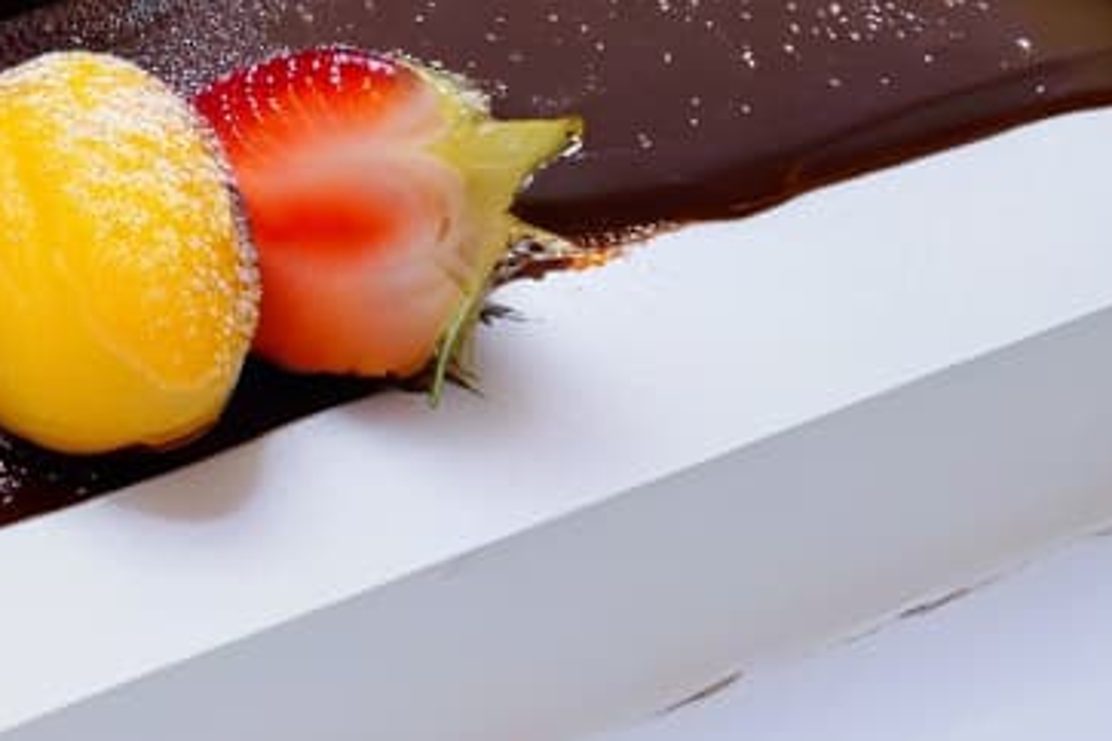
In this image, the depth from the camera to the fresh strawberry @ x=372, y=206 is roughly 58.8 centimetres.
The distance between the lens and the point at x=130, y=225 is 57.6 centimetres.
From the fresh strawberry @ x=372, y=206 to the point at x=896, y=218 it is 8.5 centimetres.
